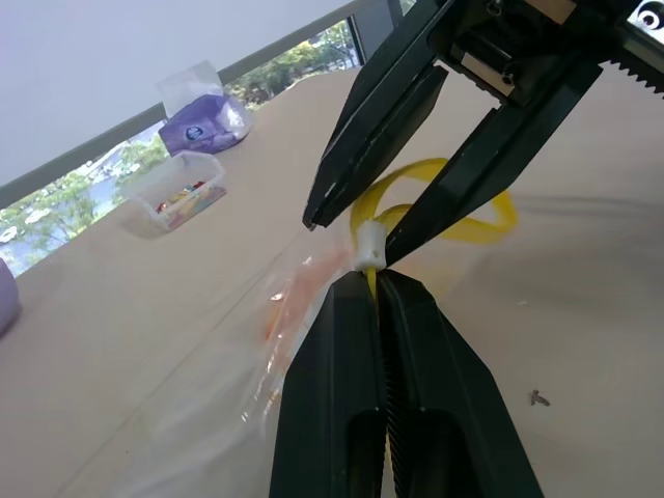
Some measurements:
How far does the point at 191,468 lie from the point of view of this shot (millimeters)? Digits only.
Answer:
192
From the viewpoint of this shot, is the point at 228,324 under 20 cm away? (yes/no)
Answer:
No
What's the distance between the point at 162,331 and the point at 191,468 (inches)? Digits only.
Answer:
4.7
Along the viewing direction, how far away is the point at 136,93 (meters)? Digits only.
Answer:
0.685
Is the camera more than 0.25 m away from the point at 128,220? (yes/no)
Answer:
Yes
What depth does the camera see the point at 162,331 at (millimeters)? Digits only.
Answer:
288
